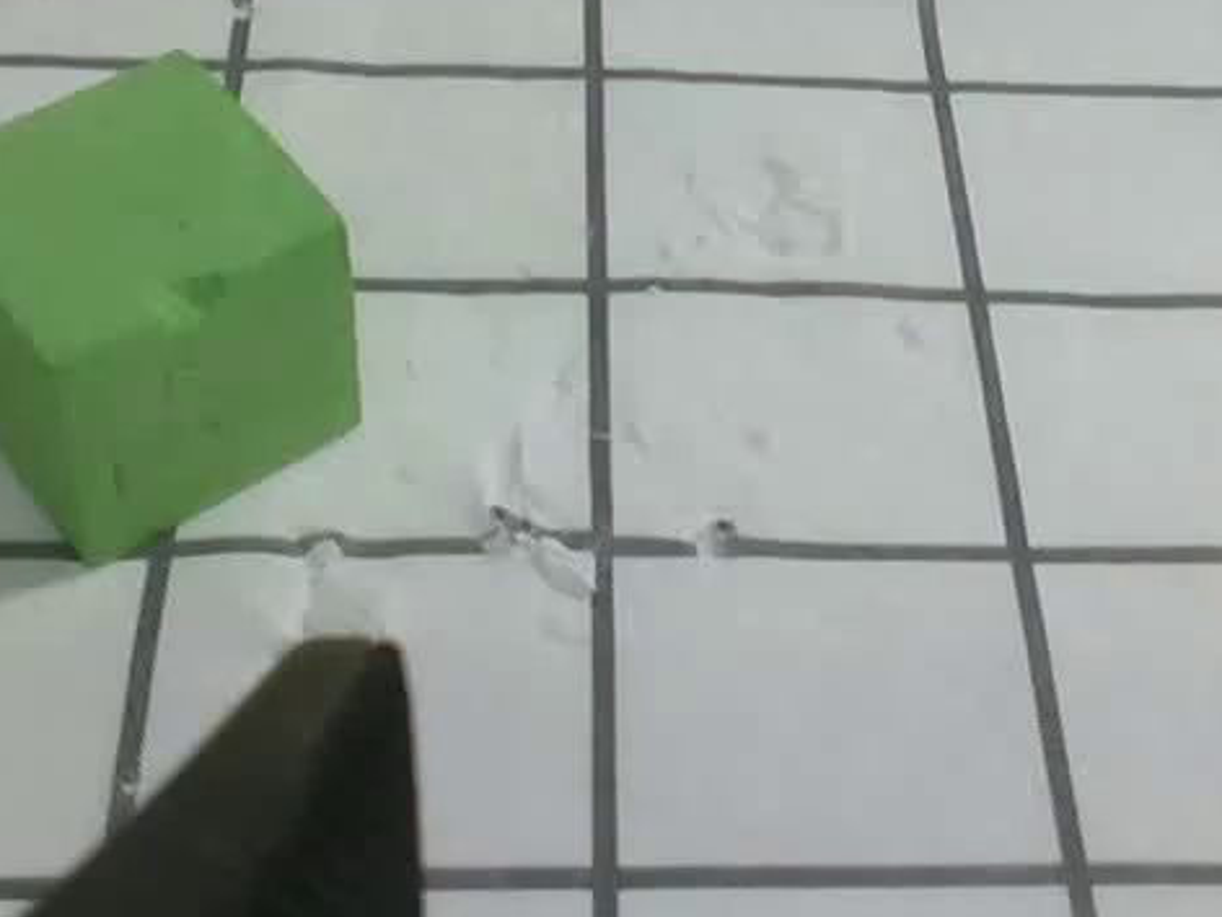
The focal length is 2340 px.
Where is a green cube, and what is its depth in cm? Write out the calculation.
Location: (128, 234)
Opposite edges: (40, 111), (248, 484)
Span in the image = √((248 - 40)² + (484 - 111)²) = 427 px
Physical span ≈ 4.7 cm
Depth = focal length × physical span / span in the image = 2340 × 4.7 / 427 = 25.8 cm
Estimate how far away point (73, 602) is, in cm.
25.2
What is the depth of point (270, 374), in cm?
25.4
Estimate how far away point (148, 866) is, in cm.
9.1
